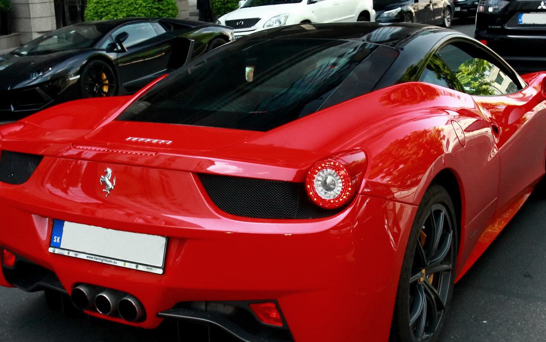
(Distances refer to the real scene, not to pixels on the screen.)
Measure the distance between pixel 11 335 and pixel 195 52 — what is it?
8.83 m

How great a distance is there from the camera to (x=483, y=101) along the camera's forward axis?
3.81 m

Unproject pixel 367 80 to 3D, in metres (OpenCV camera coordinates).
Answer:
(0.42, -0.40, 3.31)

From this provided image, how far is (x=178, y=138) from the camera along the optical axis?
2.89 m

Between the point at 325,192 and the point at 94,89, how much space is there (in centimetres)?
796

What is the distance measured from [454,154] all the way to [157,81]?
164 cm

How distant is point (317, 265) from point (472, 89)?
185 cm

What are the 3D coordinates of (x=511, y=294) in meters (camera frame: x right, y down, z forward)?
(1.21, 0.63, 3.82)

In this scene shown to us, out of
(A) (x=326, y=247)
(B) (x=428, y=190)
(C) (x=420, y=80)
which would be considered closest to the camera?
(A) (x=326, y=247)

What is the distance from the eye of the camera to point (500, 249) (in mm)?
4491

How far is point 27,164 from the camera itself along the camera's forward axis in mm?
3025

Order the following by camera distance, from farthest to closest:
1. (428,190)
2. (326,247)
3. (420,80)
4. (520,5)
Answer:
(520,5), (420,80), (428,190), (326,247)

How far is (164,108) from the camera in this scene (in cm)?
339

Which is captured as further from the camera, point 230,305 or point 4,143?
point 4,143

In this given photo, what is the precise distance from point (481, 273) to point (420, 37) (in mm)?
1347

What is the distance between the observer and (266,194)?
8.43ft

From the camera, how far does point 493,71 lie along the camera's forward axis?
4.38 metres

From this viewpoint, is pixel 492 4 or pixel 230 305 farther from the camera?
pixel 492 4

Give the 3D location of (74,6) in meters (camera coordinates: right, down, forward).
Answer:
(-6.51, -5.42, 24.22)

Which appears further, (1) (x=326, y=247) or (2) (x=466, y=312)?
(2) (x=466, y=312)

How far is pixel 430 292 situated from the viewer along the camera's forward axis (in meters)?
3.11

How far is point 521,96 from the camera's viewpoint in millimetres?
4391

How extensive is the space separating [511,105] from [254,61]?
1.48 metres
